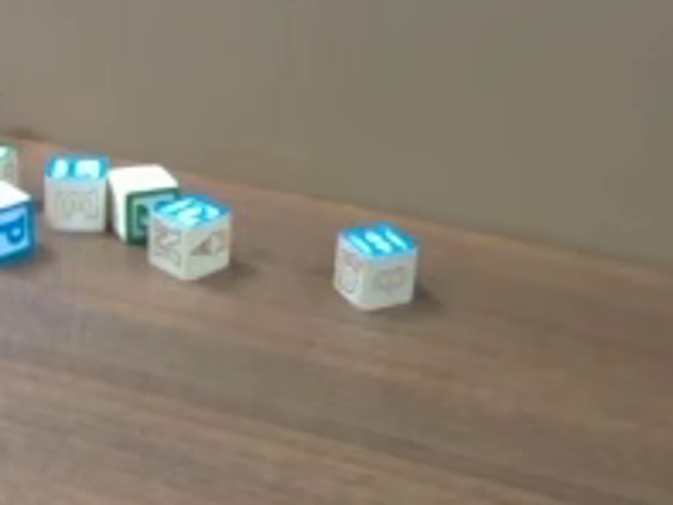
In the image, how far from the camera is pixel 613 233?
0.626 meters

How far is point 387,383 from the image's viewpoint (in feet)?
1.600

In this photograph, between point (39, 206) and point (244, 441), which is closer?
point (244, 441)

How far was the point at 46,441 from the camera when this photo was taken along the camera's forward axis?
1.413 feet

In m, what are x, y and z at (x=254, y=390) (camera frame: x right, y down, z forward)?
(-0.034, 0.059, 0.474)

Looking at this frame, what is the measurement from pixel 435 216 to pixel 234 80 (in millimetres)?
144

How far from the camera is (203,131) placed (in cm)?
68.2

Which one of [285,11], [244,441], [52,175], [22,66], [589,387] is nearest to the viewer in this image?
[244,441]

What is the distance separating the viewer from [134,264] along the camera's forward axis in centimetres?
57.1

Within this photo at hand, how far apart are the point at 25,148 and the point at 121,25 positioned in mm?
98

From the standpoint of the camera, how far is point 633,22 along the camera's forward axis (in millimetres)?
573

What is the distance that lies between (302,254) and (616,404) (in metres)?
0.193

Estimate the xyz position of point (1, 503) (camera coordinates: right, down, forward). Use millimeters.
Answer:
(-117, 89, 397)

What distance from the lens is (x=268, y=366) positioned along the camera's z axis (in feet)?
1.615

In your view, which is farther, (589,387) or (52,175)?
(52,175)

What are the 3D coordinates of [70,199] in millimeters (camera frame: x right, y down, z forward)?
(-139, -28, 591)

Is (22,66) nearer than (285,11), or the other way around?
(285,11)

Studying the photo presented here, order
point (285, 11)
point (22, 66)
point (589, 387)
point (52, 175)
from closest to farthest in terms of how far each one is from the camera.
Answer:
point (589, 387)
point (52, 175)
point (285, 11)
point (22, 66)

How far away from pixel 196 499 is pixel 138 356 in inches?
4.06

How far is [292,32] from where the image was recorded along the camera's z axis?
636 mm

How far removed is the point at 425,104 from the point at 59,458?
0.999ft

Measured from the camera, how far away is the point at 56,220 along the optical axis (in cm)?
59.7

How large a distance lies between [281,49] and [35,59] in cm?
16.3
